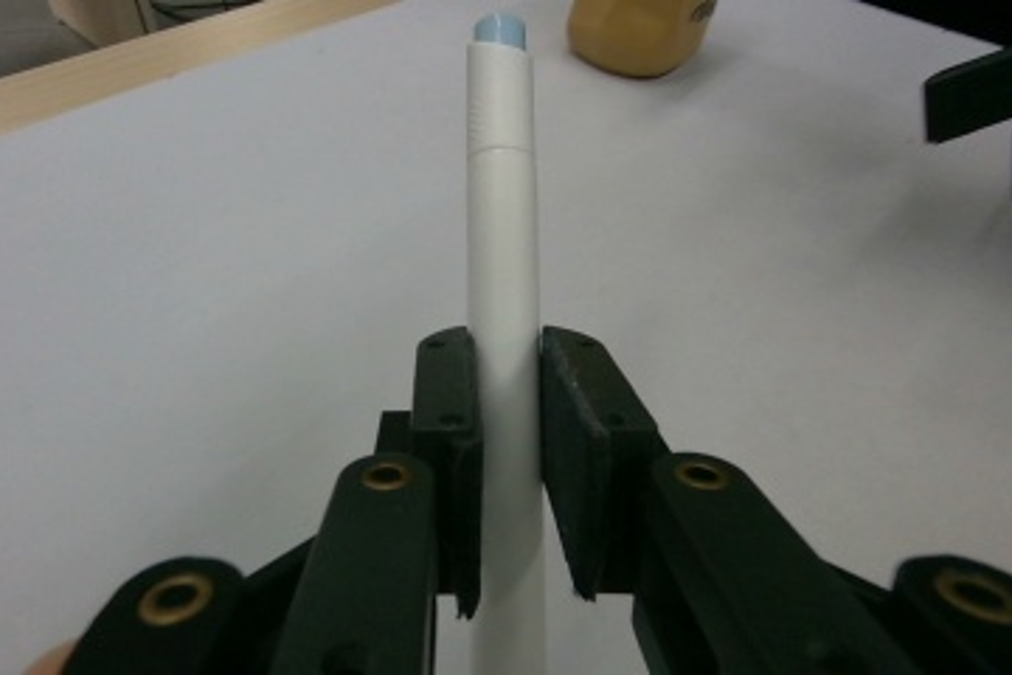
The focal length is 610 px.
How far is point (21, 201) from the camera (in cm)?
23.9
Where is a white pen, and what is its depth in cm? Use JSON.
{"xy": [504, 282], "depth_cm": 9.0}
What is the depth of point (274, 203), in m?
0.246
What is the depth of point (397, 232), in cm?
23.9
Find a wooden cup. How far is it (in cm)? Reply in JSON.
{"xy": [639, 35], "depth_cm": 30.8}
